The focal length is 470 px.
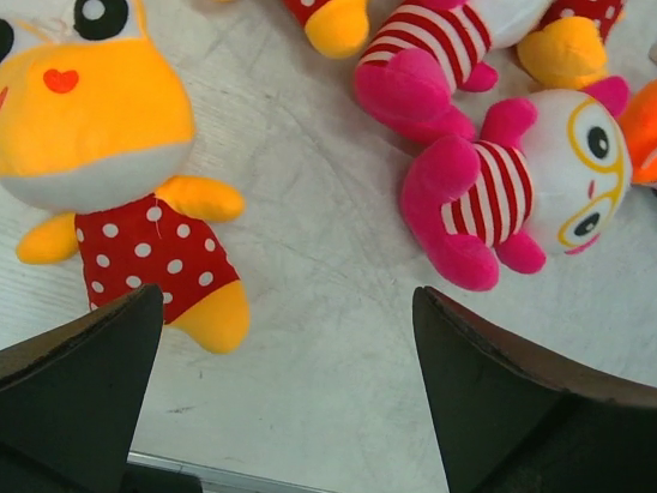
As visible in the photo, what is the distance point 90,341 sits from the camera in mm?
97

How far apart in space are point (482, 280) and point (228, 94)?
0.21 metres

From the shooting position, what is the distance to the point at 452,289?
0.41 m

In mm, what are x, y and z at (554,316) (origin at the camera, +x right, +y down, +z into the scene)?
(212, 65, 451)

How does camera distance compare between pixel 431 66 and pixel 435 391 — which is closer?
pixel 435 391

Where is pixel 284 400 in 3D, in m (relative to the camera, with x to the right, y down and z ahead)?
(-0.034, 0.119, 0.366)

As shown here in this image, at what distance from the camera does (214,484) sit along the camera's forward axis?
0.36 m

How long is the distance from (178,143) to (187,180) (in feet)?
0.09

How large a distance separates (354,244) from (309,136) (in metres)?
0.09

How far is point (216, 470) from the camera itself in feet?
1.16

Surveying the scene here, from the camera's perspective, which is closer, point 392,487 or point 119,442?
point 119,442

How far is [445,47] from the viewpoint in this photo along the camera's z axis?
278 millimetres

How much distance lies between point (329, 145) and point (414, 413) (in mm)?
239

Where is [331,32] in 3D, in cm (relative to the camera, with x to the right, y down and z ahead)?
(0.2, -12.8, 28.1)

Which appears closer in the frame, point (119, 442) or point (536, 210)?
point (119, 442)

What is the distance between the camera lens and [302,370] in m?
0.37

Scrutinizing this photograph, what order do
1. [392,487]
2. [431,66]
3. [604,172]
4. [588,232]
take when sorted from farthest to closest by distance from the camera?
[392,487]
[588,232]
[604,172]
[431,66]

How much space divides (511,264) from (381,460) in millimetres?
198

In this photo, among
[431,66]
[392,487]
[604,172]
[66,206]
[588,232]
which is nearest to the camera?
[66,206]

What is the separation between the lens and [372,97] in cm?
28.2

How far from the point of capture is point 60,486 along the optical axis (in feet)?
0.28

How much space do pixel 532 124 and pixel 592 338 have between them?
0.26m

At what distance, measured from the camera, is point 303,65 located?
0.33m
